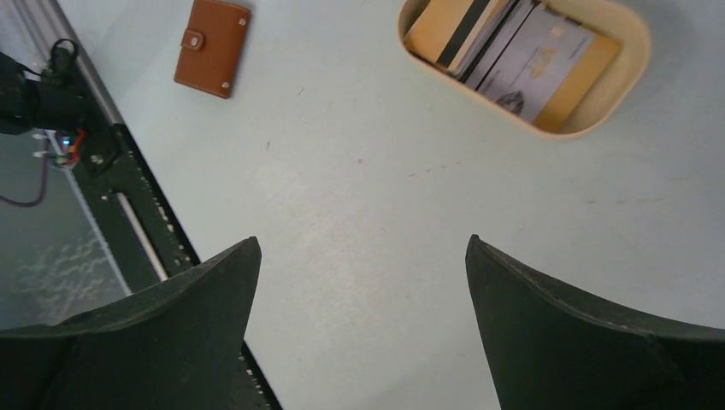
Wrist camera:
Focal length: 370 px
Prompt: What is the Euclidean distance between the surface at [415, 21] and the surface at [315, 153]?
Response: It comes to 164 millimetres.

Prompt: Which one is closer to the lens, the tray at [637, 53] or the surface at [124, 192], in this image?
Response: The tray at [637, 53], I think.

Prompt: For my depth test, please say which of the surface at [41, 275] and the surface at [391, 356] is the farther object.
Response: The surface at [41, 275] is further.

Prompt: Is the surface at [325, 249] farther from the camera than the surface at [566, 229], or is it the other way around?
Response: Looks like the surface at [325, 249].

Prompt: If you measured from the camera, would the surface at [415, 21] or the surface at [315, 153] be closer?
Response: Should be the surface at [415, 21].

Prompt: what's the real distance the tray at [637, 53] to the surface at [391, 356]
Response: 338 millimetres or so.

